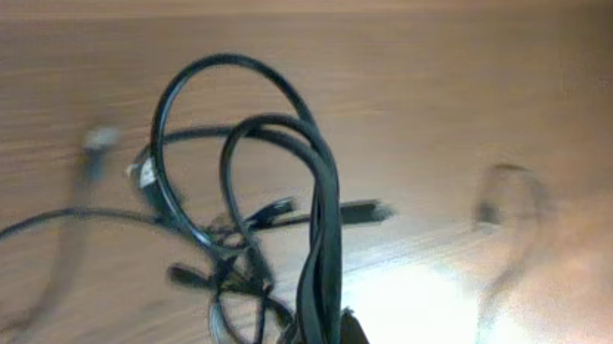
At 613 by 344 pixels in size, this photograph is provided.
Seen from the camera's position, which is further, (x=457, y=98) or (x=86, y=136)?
(x=457, y=98)

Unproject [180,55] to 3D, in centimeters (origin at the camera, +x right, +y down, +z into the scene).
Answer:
(-10.1, -9.4, 39.3)

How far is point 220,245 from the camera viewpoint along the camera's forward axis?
0.41 m

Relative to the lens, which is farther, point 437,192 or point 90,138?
point 437,192

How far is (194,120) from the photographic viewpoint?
0.40m

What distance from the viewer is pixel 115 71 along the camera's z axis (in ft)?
1.22

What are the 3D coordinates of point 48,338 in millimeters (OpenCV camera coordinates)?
(-180, 117, 344)

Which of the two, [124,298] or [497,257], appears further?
[497,257]

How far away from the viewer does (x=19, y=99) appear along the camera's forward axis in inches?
13.42

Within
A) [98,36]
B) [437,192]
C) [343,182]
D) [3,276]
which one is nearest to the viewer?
[3,276]

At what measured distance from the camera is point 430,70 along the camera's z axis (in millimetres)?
521

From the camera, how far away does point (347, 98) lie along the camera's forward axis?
469 millimetres

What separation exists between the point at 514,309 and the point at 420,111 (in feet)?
0.92

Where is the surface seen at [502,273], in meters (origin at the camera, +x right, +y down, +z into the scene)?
(0.240, 0.124, 0.570)

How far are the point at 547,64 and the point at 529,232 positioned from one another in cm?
22.7

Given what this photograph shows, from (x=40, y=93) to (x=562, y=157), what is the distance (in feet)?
1.99

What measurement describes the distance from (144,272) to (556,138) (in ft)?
1.77

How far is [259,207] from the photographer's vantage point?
42.2 centimetres

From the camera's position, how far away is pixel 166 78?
0.39 m

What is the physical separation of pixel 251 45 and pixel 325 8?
89 millimetres

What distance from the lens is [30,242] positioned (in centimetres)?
34.1

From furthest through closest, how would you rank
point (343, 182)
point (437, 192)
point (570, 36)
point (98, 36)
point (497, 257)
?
point (570, 36) → point (497, 257) → point (437, 192) → point (343, 182) → point (98, 36)

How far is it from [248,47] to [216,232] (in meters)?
0.16
